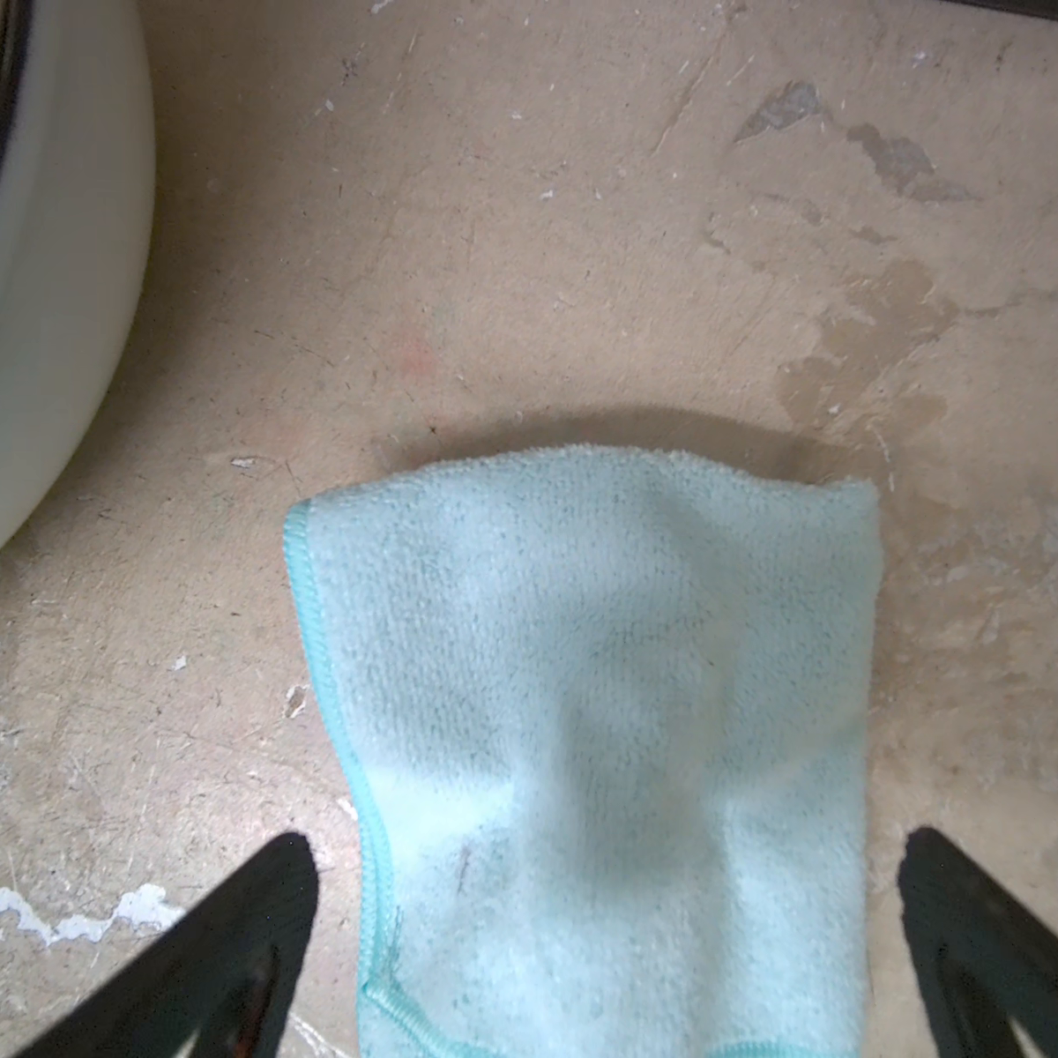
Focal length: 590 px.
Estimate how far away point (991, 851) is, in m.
0.17
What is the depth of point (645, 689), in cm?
14.3
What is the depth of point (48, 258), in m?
0.11
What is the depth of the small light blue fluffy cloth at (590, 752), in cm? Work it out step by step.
True size: about 13.5 cm
Edge pixels: (337, 752), (864, 752)
Size in pixels = 864 - 337 = 527 px
Distance from the camera = focal length * true size / size in pixels = 590 * 13.5 / 527 = 15.1 cm
